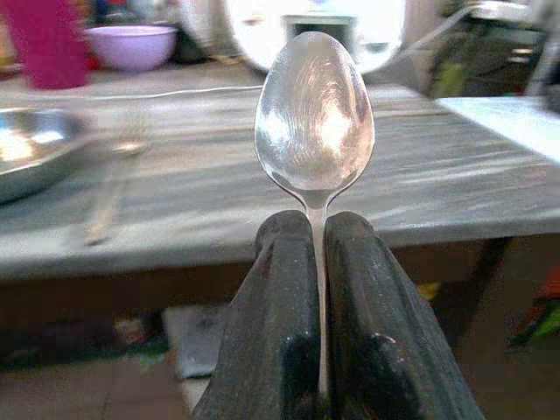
**Question:** For this image, determine the depth of the point at <284, 229>.
a: 86 mm b: 143 mm
**Answer:** a

**Question:** Does the point at <103, 374> or the point at <151, 105> sit farther from the camera?
a: the point at <103, 374> b: the point at <151, 105>
**Answer:** a

**Question:** For this image, is the camera closer to the point at <76, 366> or not, when compared with the point at <440, 205>?
a: No b: Yes
**Answer:** a

**Question:** What distance is the point at <199, 173> from the camera at?
a: 180 mm b: 287 mm
**Answer:** b

**Question:** What's the 3D distance the point at <284, 229> to the point at <103, 374>?
a: 1568 mm b: 657 mm c: 1015 mm d: 2423 mm
**Answer:** c

**Question:** What's the depth of the point at <119, 149> in this frame?
a: 317 mm b: 167 mm c: 88 mm d: 601 mm
**Answer:** a

